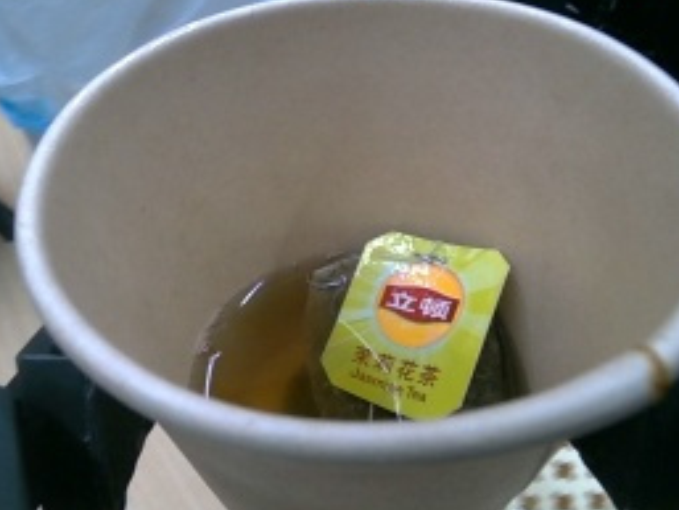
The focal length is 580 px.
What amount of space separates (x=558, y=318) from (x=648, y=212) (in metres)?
0.03

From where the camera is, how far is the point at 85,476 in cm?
7.2

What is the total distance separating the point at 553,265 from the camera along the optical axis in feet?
0.32

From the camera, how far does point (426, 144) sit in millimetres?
108

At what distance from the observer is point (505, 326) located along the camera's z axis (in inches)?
4.59

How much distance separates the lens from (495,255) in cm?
11.1

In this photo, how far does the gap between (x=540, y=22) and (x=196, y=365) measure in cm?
8.1

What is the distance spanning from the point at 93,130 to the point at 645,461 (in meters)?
0.08

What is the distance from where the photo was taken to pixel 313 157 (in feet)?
0.37

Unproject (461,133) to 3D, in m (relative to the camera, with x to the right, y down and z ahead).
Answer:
(0.021, -0.021, 0.101)

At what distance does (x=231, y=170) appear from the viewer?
4.03 inches

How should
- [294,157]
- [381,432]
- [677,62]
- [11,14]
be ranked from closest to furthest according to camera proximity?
[381,432], [294,157], [11,14], [677,62]

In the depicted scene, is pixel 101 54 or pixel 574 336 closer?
pixel 574 336

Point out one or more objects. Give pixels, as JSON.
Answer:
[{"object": "yellow tea bag tag", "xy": [416, 323]}, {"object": "paper cup", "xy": [373, 255]}]

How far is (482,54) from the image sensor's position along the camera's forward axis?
0.297 feet

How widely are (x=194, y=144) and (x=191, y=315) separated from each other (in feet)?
0.11

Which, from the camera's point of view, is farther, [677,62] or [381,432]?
[677,62]

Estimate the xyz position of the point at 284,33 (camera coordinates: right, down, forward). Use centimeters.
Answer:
(-0.9, -3.6, 9.1)
